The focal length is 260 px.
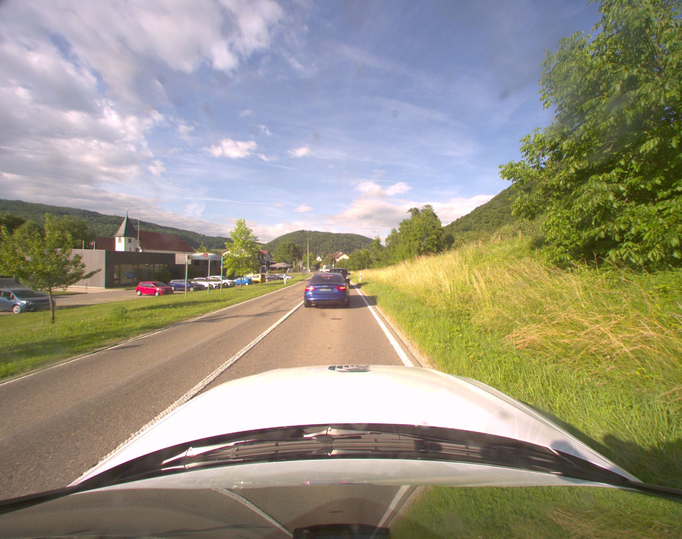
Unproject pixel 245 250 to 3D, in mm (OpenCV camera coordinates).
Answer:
(-11527, -1941, 29239)

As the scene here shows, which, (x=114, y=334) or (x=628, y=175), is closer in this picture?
(x=628, y=175)

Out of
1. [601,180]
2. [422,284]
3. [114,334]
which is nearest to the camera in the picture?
[601,180]

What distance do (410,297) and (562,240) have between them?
5335 millimetres

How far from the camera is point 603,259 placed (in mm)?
5720

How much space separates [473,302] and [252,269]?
2771 centimetres

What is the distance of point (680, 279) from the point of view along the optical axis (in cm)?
472

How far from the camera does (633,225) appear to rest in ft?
16.9

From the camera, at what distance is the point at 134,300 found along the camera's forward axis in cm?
2302

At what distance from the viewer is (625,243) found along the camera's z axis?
6.36m

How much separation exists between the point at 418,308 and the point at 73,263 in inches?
590

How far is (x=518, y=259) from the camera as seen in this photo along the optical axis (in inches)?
397

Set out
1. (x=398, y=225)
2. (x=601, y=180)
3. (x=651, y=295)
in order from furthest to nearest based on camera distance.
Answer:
(x=398, y=225), (x=601, y=180), (x=651, y=295)

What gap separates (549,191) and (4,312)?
31732mm

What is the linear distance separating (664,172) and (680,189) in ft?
5.18

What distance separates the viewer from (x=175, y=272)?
145 feet

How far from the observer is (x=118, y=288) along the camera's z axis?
34.6 m

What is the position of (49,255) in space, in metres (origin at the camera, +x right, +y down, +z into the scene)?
(-12.12, -0.51, 10.42)

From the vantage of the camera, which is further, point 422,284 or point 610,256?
point 422,284

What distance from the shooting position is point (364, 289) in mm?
17777

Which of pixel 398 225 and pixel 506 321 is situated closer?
pixel 506 321

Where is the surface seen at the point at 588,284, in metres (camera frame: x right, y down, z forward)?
(4.70, 0.31, 4.94)

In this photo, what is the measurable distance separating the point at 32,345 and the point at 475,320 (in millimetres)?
10917
